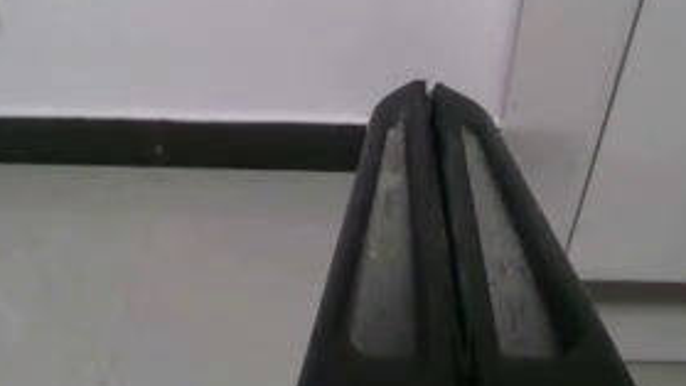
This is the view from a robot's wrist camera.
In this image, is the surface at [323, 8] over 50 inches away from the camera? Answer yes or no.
no
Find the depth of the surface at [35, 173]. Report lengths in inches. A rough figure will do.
34 inches, roughly.
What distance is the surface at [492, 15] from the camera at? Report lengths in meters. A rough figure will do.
It's about 0.74 meters away.
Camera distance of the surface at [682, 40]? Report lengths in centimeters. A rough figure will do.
Estimated at 47 centimeters.
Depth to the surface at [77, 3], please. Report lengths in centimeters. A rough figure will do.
73 centimeters, roughly.
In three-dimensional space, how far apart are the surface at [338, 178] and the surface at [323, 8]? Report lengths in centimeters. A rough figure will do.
Close to 20 centimeters.
